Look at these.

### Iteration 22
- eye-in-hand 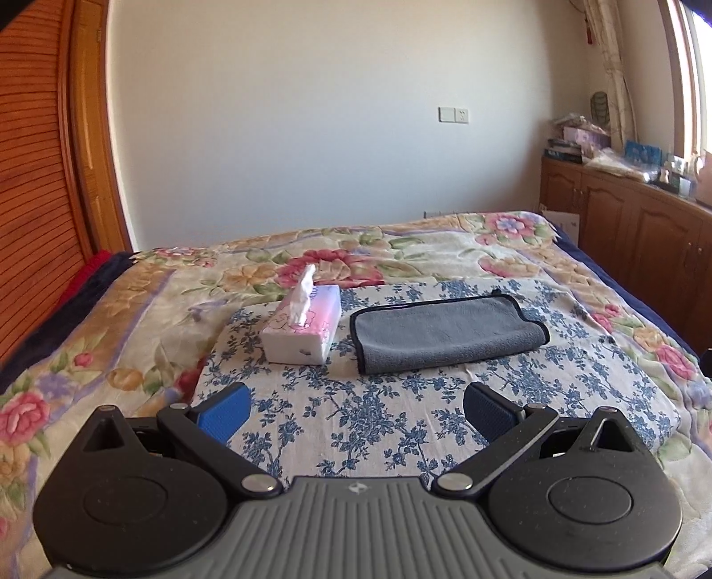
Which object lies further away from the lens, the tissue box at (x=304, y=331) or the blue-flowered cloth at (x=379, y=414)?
The tissue box is more distant.
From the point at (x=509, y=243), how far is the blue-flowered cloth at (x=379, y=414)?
approx 30.2 inches
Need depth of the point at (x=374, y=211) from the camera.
68.8 inches from the camera.
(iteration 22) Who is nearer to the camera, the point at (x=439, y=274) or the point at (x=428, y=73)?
The point at (x=439, y=274) is the nearer one.
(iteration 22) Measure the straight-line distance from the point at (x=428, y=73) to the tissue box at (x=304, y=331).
Approximately 64.0 inches.

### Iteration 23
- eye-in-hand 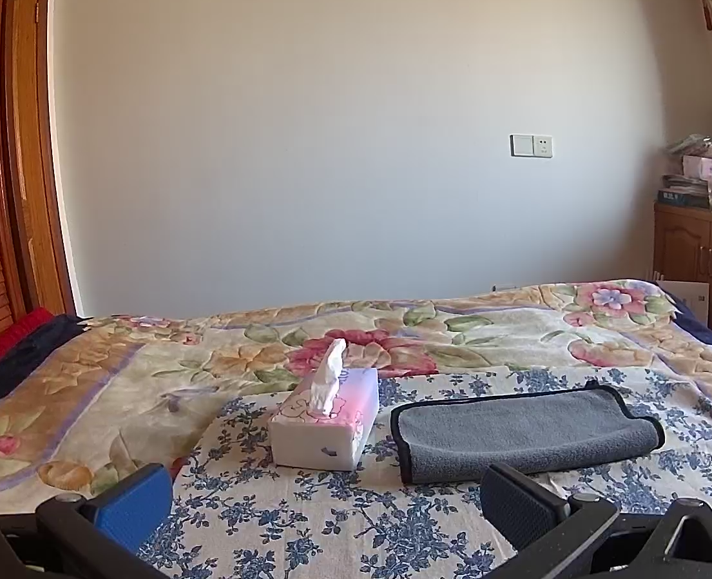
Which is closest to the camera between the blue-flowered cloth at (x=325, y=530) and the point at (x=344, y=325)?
Should be the blue-flowered cloth at (x=325, y=530).
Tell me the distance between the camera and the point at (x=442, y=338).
I'd say 35.6 inches.
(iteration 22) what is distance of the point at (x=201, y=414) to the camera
The camera is 3.8 inches from the point at (x=201, y=414).
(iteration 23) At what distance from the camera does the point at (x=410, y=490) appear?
The camera is 16.5 inches from the point at (x=410, y=490).
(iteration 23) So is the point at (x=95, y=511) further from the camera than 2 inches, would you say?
Yes
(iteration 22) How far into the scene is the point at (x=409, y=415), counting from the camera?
The point at (x=409, y=415) sits about 14.5 inches away.
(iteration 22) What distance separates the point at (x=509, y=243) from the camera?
Maybe 36.3 inches.
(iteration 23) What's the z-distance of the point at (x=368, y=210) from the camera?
The point at (x=368, y=210) sits about 70.4 inches away.
